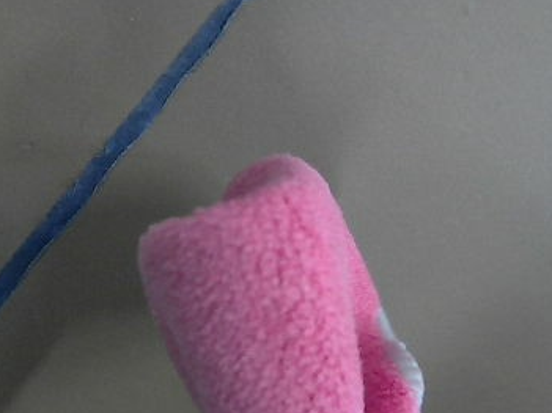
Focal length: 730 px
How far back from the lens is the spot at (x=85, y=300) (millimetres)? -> About 321 mm.
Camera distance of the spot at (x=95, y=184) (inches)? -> About 12.1 in.
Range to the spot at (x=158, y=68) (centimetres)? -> About 29.8 cm.
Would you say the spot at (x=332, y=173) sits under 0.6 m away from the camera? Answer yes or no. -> Yes.
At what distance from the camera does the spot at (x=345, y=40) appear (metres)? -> About 0.312 m.
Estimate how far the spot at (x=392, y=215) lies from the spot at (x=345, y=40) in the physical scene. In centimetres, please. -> About 8.5 cm.
